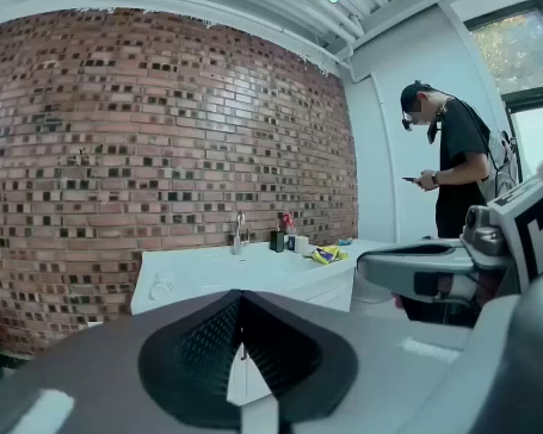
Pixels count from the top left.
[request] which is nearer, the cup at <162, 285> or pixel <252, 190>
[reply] the cup at <162, 285>
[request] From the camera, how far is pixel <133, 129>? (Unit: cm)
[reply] 69.3 cm
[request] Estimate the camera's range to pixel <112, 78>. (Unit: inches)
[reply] 22.8 in
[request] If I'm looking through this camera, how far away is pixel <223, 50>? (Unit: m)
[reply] 0.947 m
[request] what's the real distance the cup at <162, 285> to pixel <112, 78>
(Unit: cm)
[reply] 112.4 cm
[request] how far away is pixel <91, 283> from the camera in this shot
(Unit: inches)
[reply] 24.0 in
